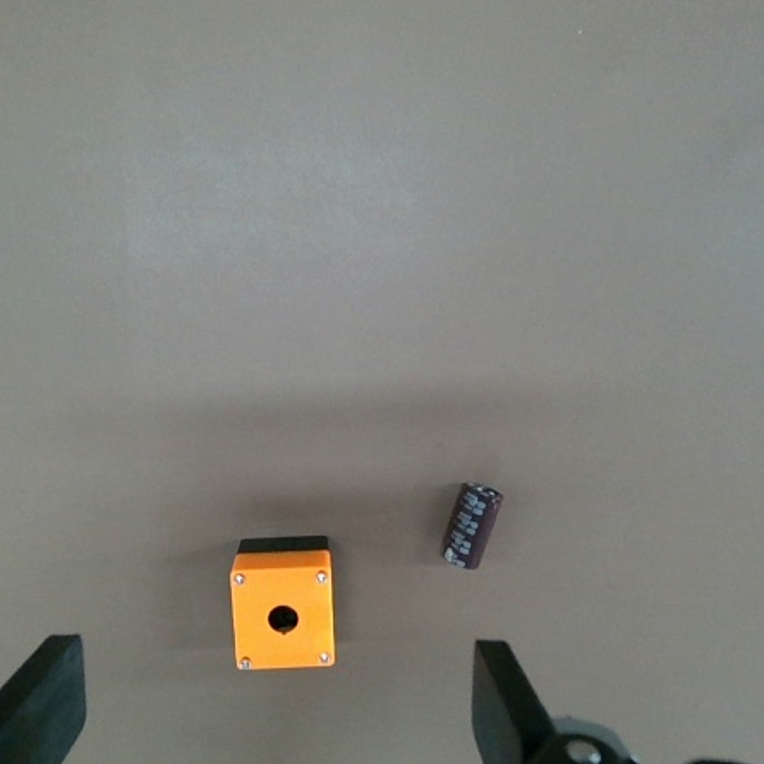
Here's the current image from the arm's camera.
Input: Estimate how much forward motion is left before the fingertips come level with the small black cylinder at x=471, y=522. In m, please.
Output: 0.337
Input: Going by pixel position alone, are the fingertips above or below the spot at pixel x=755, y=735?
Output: above
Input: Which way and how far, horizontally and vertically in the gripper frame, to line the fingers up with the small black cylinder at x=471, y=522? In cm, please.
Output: right by 12.3, then down by 6.2
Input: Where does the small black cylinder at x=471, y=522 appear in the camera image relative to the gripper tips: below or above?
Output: above
